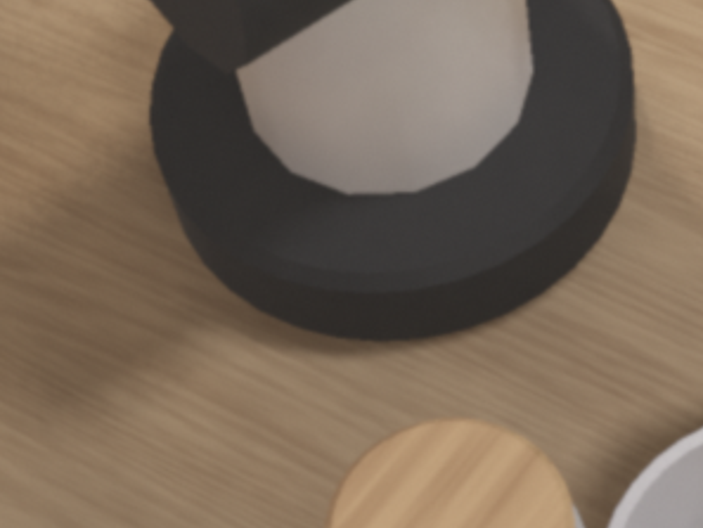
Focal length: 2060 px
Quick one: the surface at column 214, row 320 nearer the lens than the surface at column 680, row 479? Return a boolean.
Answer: False
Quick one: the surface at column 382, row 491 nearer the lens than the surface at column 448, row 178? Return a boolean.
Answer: True
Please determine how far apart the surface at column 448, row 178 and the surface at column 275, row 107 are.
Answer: 5.4 cm.
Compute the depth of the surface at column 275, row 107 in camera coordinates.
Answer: 56.2 cm.
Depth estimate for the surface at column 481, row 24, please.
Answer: 53.9 cm.
